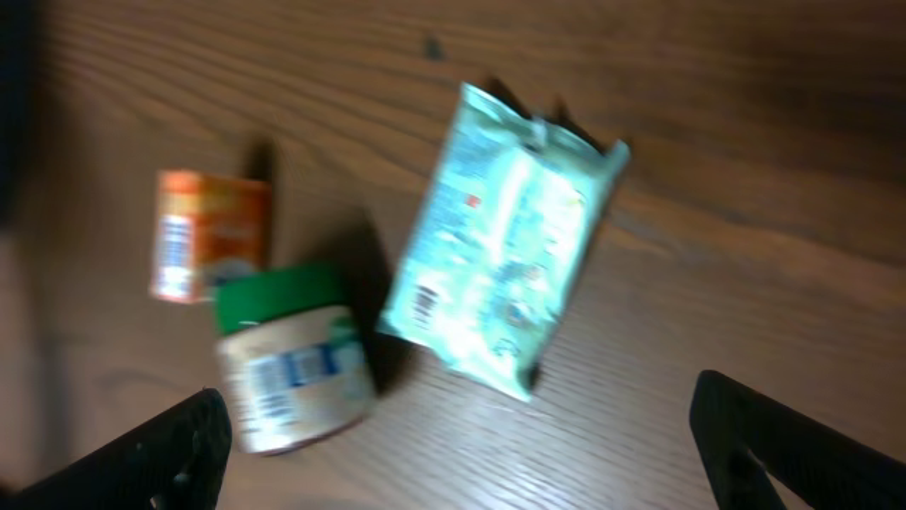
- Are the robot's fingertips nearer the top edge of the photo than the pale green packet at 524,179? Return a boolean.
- False.
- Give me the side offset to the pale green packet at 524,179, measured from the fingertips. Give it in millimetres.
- Right 32 millimetres.
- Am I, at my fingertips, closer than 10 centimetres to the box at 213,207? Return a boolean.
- False
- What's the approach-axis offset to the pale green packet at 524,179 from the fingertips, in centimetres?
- 12.6 centimetres.
